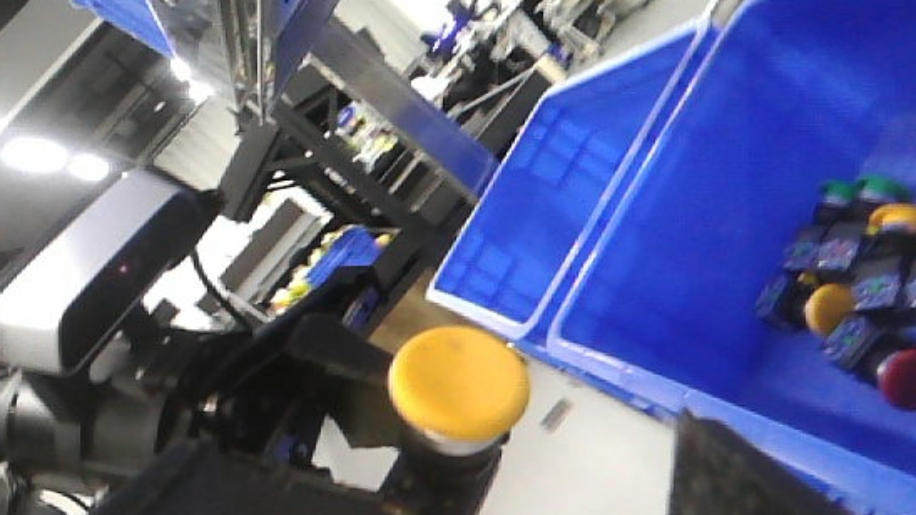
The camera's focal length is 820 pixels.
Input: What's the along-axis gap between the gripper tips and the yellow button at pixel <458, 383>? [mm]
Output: About 99 millimetres.
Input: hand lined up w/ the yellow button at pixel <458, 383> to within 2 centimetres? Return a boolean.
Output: false
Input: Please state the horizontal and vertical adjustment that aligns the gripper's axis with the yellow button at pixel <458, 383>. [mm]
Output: Right: 6 millimetres, down: 38 millimetres.
